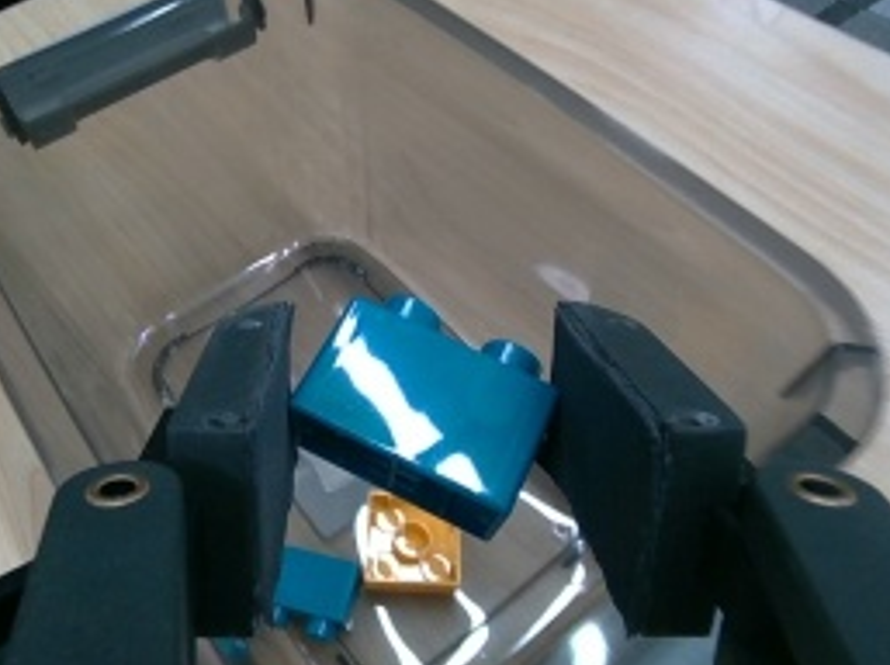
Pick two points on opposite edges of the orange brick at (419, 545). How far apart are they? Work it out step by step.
True span ≈ 3.6 cm
Edge pixels: (357, 542), (461, 548)
Span in the image = √((461 - 357)² + (548 - 542)²) = 104 px
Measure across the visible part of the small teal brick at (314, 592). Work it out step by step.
True span ≈ 2.0 cm
Edge pixels: (308, 618), (325, 554)
Span in the image = √((325 - 308)² + (618 - 554)²) = 66 px
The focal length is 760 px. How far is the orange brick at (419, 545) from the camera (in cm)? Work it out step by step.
Depth = focal length × true span / span in the image = 760 × 3.6 / 104 = 26.3 cm
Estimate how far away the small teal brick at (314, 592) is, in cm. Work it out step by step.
Depth = focal length × true span / span in the image = 760 × 2.0 / 66 = 23.0 cm
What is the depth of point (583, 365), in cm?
9.0
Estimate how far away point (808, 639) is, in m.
0.056
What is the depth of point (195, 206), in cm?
31.2
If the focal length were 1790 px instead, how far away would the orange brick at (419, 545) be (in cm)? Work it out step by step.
Depth = focal length × true span / span in the image = 1790 × 3.6 / 104 = 62.0 cm
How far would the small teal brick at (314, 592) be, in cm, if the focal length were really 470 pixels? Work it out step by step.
Depth = focal length × true span / span in the image = 470 × 2.0 / 66 = 14.2 cm
